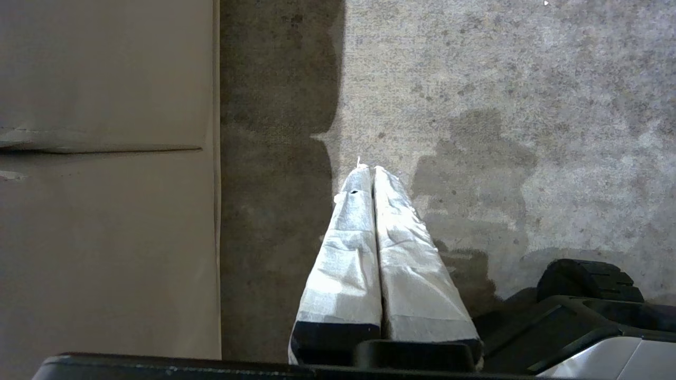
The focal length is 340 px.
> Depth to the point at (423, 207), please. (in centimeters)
The point at (423, 207) lies at roughly 52.6 cm from the camera.
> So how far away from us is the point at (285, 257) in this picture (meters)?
The point at (285, 257) is at a depth of 0.545 m.
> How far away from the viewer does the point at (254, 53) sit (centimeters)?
In camera coordinates, the point at (254, 53) has a depth of 50.1 cm.
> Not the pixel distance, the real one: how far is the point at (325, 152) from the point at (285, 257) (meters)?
Measured in 3D, the distance from the point at (325, 152) to the point at (285, 257) is 0.177 m.
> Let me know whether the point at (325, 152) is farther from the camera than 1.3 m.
No.
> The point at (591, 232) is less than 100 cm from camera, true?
Yes.
